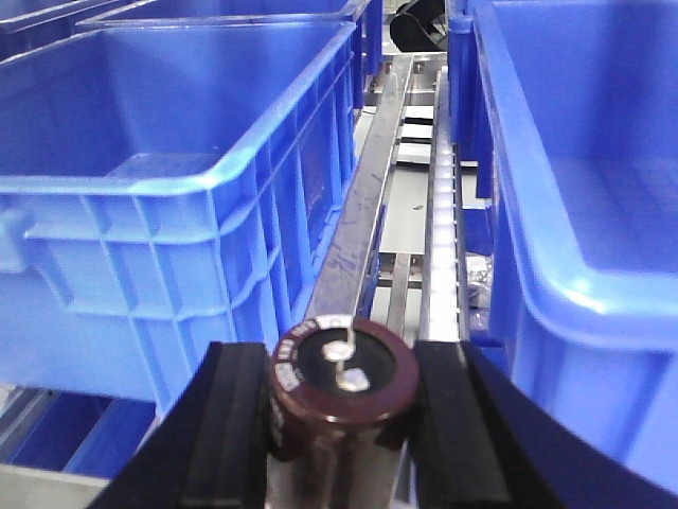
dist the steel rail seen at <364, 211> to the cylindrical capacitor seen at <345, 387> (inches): 17
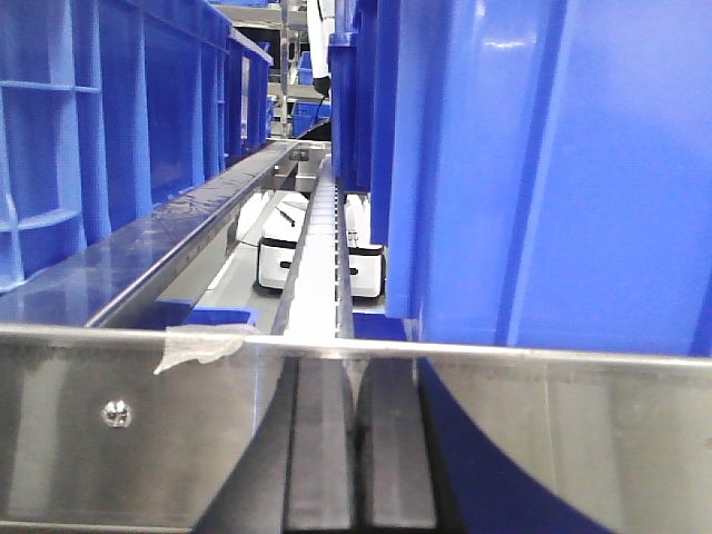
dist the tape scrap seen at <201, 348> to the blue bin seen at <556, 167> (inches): 5
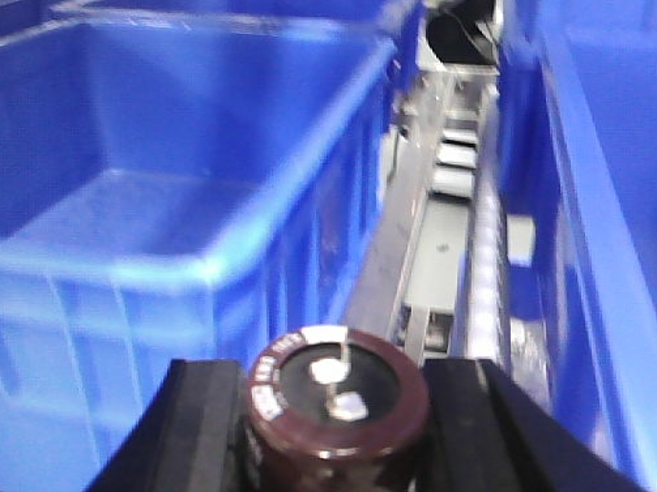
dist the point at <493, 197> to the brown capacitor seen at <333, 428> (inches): 24
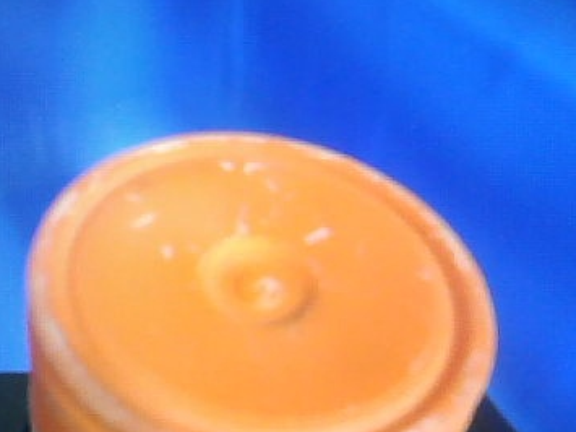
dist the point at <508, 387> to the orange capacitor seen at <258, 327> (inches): 11
